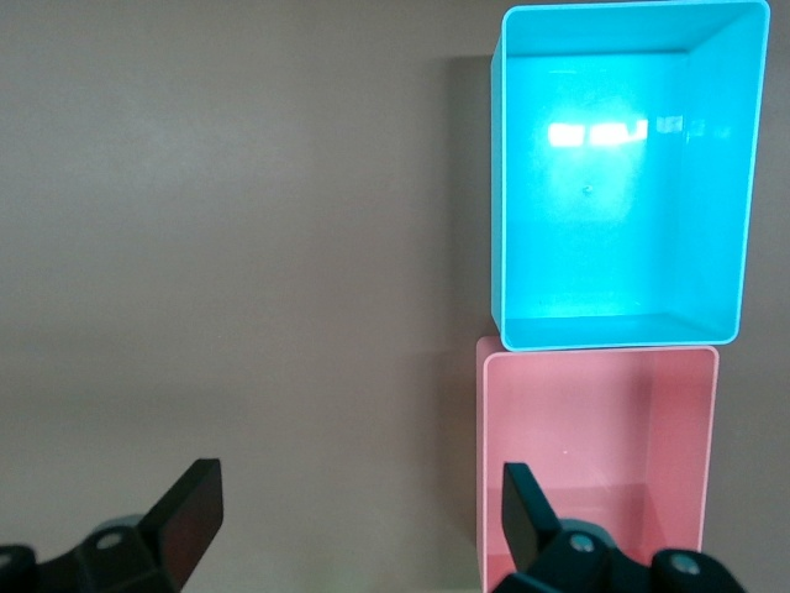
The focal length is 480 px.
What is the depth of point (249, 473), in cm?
60.4
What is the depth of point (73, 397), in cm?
58.7
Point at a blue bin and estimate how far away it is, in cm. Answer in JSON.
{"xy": [626, 104], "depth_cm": 53.1}
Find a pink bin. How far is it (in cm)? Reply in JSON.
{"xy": [610, 426], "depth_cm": 59.4}
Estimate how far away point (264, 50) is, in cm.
51.9
